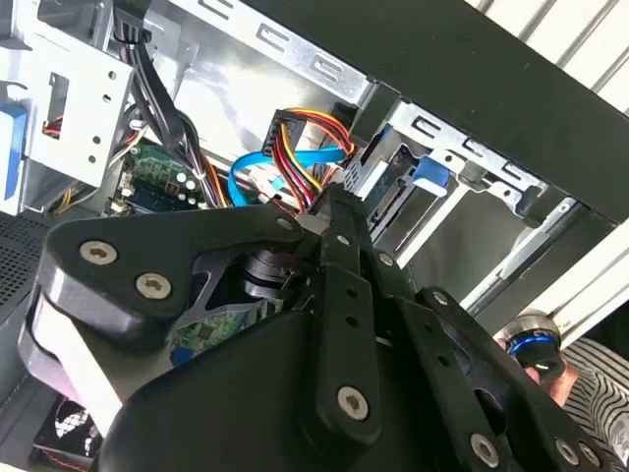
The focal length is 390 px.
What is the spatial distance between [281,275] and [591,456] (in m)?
0.081

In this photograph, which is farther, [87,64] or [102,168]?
[102,168]

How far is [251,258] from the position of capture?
0.353 feet

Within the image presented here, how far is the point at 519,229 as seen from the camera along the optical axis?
0.667 ft

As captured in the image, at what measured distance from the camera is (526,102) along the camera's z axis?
146 mm

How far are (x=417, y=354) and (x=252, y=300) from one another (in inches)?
1.83

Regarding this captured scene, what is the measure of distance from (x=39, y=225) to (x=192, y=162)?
16.5 cm

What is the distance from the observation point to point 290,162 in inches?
6.88

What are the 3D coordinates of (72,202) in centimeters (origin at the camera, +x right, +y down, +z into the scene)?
(-21.1, -2.8, 33.9)

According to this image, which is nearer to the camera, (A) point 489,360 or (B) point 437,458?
(B) point 437,458

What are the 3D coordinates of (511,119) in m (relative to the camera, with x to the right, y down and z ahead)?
(0.077, -0.044, 0.150)

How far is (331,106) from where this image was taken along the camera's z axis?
12.32 inches

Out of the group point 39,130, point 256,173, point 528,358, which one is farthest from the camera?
point 528,358

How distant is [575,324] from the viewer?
1.491ft

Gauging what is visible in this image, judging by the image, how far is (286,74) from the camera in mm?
308

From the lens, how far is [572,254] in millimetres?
184

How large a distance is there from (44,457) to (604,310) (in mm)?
580

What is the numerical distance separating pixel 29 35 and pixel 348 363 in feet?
0.559

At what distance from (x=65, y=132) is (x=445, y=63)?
158 mm

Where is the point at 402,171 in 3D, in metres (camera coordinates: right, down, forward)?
(0.043, -0.030, 0.189)

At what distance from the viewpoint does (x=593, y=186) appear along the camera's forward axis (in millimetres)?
165

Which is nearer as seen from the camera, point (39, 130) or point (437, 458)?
point (437, 458)

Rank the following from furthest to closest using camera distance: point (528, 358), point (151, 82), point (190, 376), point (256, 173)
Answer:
point (528, 358) > point (256, 173) > point (151, 82) > point (190, 376)
